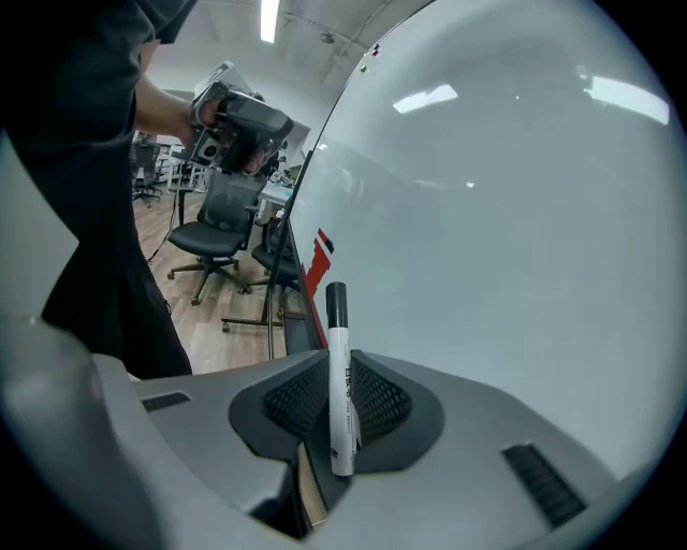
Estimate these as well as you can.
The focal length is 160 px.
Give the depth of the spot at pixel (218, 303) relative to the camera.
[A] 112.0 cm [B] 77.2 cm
[A] 112.0 cm
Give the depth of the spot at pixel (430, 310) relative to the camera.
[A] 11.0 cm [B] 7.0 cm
[A] 11.0 cm
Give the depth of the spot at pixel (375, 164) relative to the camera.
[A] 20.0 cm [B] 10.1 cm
[A] 20.0 cm
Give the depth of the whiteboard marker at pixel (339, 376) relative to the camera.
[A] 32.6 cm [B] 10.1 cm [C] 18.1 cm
[B] 10.1 cm
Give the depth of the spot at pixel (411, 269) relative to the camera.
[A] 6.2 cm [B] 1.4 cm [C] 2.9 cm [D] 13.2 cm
[D] 13.2 cm
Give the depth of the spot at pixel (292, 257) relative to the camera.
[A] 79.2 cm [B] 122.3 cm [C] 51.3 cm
[B] 122.3 cm
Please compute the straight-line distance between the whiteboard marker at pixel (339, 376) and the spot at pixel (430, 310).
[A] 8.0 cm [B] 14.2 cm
[A] 8.0 cm
